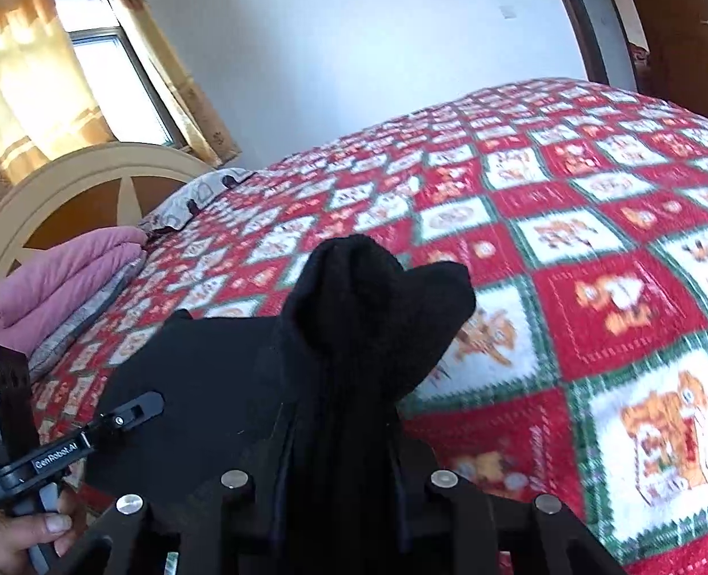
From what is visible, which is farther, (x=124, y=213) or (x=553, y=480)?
(x=124, y=213)

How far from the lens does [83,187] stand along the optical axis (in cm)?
104.3

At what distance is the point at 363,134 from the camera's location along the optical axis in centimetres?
127.4

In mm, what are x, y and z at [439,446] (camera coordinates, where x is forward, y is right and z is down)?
(158, 43, 77)

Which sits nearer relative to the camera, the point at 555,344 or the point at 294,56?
the point at 555,344

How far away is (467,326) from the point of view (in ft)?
0.71

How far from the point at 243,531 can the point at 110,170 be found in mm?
1602

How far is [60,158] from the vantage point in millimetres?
935

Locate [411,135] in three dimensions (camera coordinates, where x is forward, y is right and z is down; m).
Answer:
(0.876, 0.157, -0.411)

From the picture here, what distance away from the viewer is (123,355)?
16.58 inches

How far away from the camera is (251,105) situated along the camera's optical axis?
219.9 cm

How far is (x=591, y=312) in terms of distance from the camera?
0.17m

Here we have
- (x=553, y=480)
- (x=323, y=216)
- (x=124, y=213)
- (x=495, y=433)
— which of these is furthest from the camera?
(x=124, y=213)

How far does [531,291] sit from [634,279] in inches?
2.92

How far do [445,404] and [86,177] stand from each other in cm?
151.1

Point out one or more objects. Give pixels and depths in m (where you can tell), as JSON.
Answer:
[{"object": "pillow", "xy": [200, 195], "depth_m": 1.246}, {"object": "headboard", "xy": [63, 212], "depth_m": 0.954}, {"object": "curtained window", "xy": [103, 70]}, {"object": "folded pink blanket", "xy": [63, 292], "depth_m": 0.640}]

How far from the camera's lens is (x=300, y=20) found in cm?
180.6

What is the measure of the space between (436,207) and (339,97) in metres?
2.08
